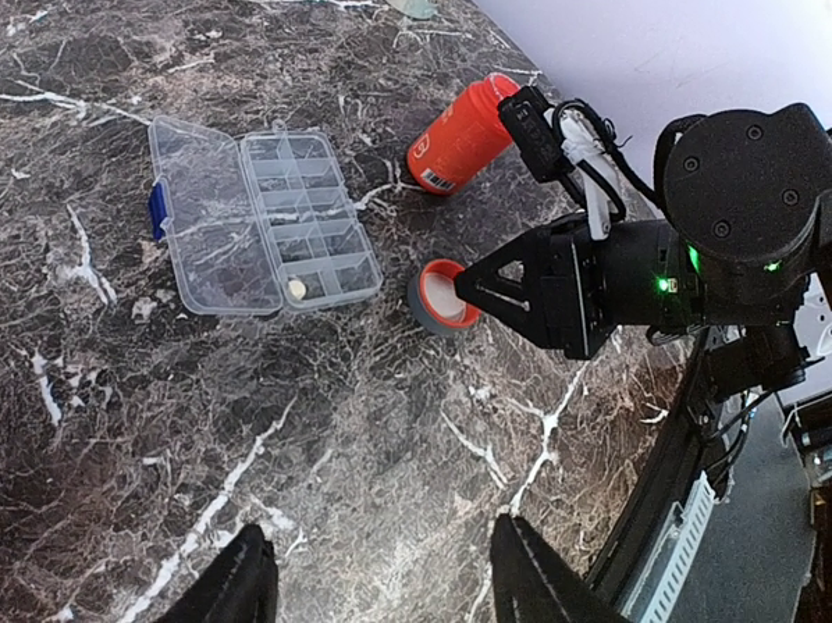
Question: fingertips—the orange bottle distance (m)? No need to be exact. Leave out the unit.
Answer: 0.29

